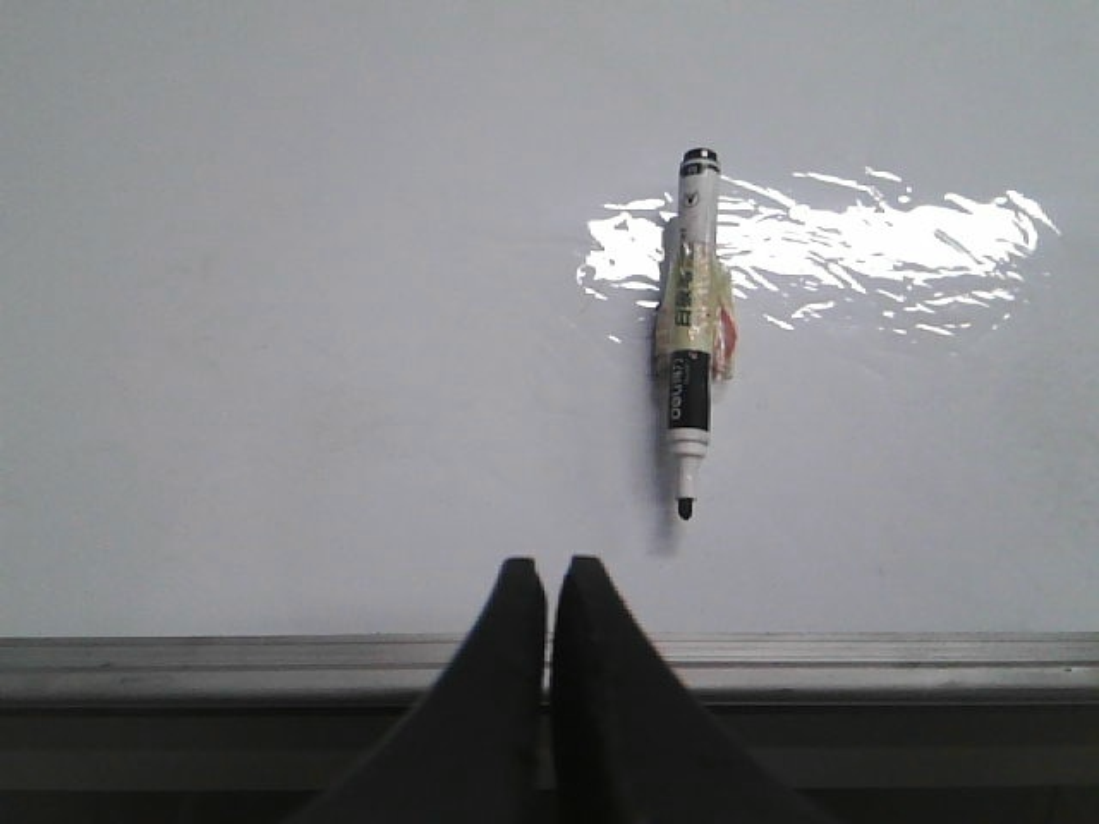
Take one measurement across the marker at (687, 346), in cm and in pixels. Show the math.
True size ≈ 13.4 cm
Endpoints: (679, 515), (698, 148)
Size in pixels = √((698 − 679)² + (515 − 148)²) = 367 px
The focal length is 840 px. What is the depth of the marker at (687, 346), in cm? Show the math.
Depth = focal length × true size ÷ size in pixels = 840 × 13.4 ÷ 367 = 30.7 cm
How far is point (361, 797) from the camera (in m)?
0.062
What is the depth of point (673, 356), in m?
0.295
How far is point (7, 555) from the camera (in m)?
0.289
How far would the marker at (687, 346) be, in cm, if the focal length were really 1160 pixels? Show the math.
Depth = focal length × true size ÷ size in pixels = 1160 × 13.4 ÷ 367 = 42.4 cm
